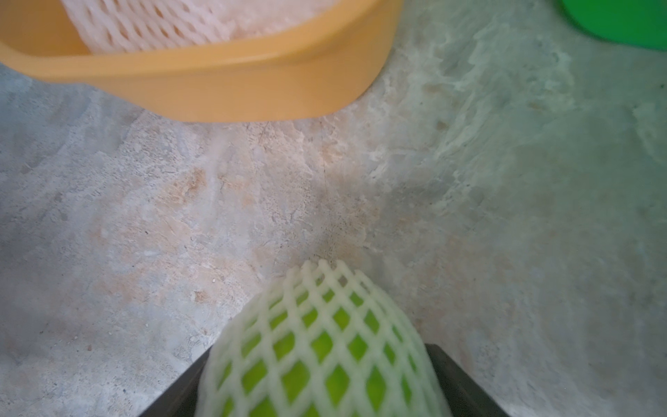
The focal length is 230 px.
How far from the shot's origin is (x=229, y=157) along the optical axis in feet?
0.442

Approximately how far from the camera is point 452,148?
11.3 cm

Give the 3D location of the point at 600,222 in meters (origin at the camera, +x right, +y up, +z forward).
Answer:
(0.121, 0.000, 0.102)

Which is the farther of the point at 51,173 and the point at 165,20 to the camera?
the point at 51,173

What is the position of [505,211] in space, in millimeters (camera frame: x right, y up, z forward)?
(85, 4, 109)

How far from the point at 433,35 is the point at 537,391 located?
0.534ft

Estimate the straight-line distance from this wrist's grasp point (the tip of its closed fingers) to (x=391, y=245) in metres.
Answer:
0.056

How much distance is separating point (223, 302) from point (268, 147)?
0.282ft

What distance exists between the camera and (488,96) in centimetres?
11.1

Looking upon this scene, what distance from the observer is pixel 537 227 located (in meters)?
0.106

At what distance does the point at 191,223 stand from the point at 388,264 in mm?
115

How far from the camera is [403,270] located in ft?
0.383

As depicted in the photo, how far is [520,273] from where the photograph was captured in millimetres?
107

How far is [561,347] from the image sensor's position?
0.104 m

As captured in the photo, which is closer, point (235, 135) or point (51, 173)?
point (235, 135)

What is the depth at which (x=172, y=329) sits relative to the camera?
0.140 metres

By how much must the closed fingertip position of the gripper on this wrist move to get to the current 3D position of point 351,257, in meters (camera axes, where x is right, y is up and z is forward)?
(0.014, 0.033, 0.026)

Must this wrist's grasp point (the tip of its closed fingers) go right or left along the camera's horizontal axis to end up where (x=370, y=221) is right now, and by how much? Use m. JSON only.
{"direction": "right", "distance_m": 0.024}

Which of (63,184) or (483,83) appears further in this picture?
(63,184)

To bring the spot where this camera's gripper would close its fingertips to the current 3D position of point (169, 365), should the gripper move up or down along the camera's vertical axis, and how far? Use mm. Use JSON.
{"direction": "down", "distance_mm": 30}

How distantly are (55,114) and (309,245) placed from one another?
0.196m

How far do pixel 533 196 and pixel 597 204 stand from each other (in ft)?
0.082

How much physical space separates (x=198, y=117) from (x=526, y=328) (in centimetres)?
18.4

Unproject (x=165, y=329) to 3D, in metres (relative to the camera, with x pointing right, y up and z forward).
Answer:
(-0.095, -0.061, 0.141)

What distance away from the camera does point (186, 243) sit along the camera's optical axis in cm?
13.9
